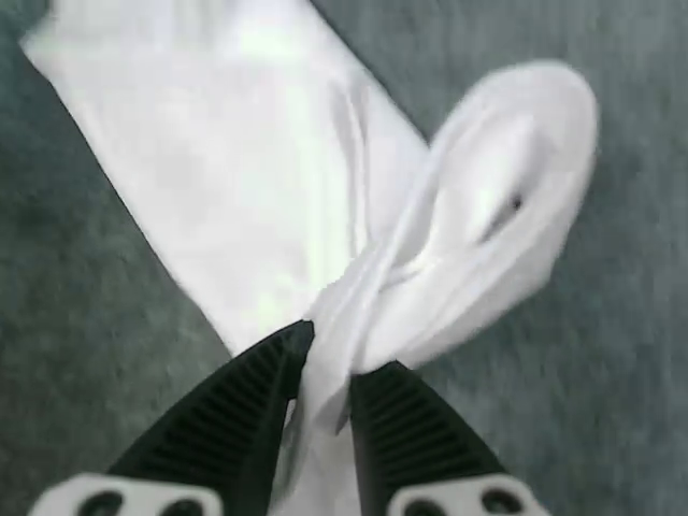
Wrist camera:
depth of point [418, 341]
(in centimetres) 13.2 centimetres
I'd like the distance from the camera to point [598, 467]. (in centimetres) 24.8 centimetres
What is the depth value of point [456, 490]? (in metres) 0.075 metres
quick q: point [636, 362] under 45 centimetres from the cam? yes
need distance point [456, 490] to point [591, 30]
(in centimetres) 21.2 centimetres
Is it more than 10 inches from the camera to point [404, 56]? no
